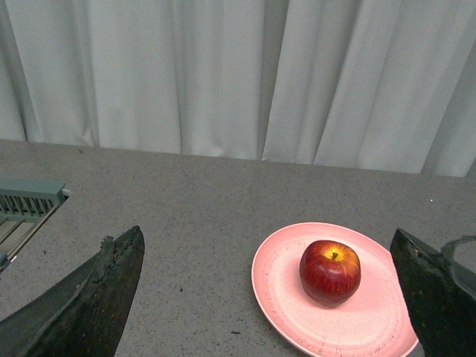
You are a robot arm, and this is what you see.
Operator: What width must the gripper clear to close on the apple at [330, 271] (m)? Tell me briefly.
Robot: The apple at [330, 271] has a width of 0.074 m.
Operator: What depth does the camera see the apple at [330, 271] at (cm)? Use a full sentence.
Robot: From the viewpoint of this photo, the apple at [330, 271] is 35.8 cm away.
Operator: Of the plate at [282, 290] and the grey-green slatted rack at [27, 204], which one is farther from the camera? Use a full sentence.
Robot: Comparing the grey-green slatted rack at [27, 204] with the plate at [282, 290], the object at greater depth is the grey-green slatted rack.
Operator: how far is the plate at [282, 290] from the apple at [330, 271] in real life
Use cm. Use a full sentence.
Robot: The direct distance between the apple at [330, 271] and the plate at [282, 290] works out to 8.1 cm.
